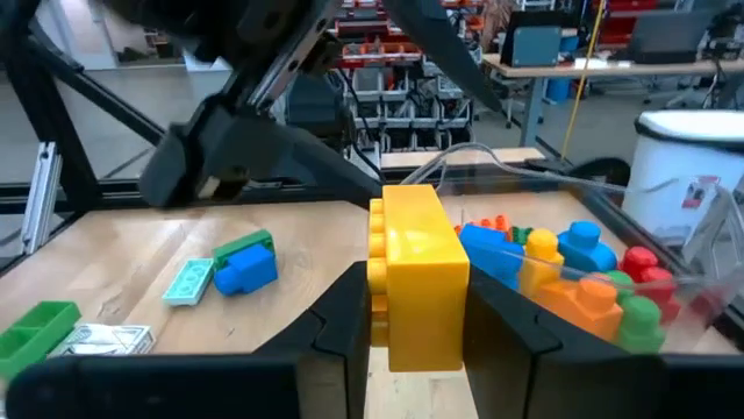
Please check if the blue brick seen at (247, 274)'s width goes beyond 0.07 metres. True or false?
=> False.
how long is the blue brick seen at (247, 274) actually, not in the image
[meters] Reply in plain English.
=> Best guess, 0.063 metres.
